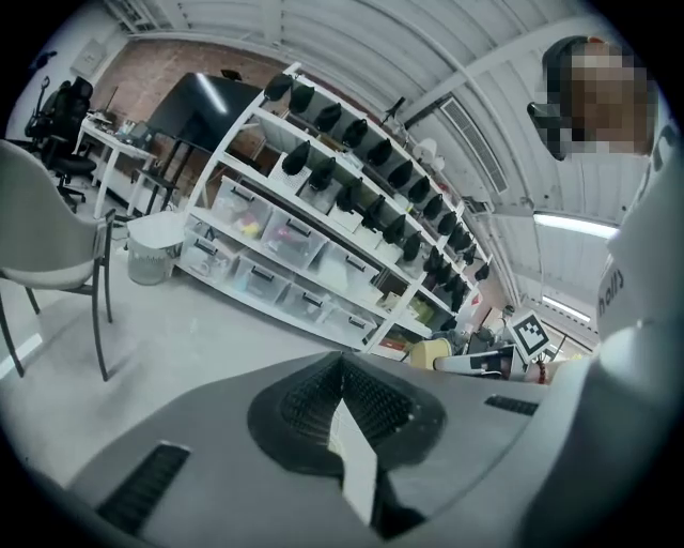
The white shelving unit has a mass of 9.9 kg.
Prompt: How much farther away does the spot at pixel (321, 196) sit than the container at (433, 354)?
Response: Around 32.4 inches deeper.

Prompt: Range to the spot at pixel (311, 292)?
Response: Approximately 49.2 inches.

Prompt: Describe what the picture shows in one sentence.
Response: A fisheye view of a workshop-like room shows a white shelving unit holding rows of black pointed objects and clear plastic bins, with chairs and a desk to the left, a person with a blurred face at the upper right, and a dark gripper in the foreground.

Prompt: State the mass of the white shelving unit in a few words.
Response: 9.9 kg

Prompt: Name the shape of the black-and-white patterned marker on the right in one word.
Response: Square

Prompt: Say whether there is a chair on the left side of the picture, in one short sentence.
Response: Yes, there is a chair on the left.

